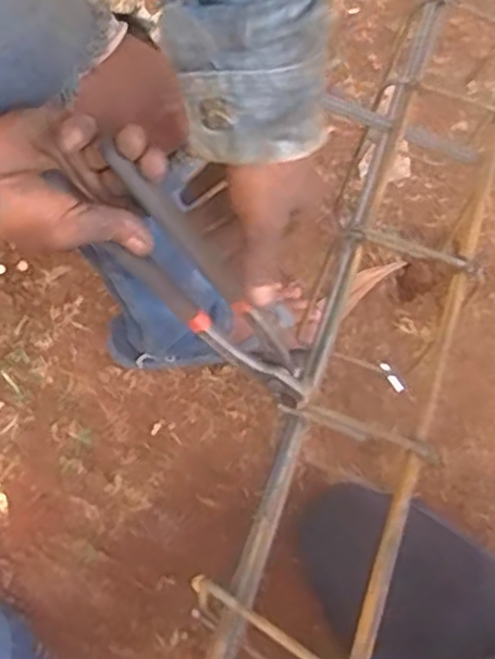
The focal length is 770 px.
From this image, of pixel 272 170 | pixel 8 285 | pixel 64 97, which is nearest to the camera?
pixel 272 170

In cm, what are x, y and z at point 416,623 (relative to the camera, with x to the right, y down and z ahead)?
(13.2, 23.3, 65.4)

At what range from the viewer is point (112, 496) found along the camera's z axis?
2.748ft

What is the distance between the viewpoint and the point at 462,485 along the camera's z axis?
890 mm

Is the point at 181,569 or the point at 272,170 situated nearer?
the point at 272,170

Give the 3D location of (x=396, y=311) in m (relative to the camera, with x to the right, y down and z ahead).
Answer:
(0.177, -0.025, 0.951)

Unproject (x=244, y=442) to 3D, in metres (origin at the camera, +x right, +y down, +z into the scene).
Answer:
(-0.006, 0.124, 0.876)

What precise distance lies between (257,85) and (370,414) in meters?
0.60

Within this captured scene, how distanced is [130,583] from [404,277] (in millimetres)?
487

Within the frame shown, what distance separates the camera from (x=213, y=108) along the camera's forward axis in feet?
1.24

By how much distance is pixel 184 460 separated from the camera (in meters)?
0.86

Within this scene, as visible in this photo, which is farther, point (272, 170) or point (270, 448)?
point (270, 448)

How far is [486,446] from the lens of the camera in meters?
0.91

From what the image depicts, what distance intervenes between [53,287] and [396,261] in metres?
0.43

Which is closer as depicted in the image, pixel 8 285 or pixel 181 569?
pixel 181 569

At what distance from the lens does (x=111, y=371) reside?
2.911 feet

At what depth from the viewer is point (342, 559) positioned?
79.1 centimetres

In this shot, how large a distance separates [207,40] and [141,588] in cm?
62.6

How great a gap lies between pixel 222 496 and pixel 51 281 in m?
0.33

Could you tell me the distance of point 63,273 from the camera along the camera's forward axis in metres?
0.92

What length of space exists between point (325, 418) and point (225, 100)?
9.32 inches

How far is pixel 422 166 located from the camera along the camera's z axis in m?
1.03

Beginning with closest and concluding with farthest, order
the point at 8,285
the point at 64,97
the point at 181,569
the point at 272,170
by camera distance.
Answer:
the point at 272,170 → the point at 64,97 → the point at 181,569 → the point at 8,285
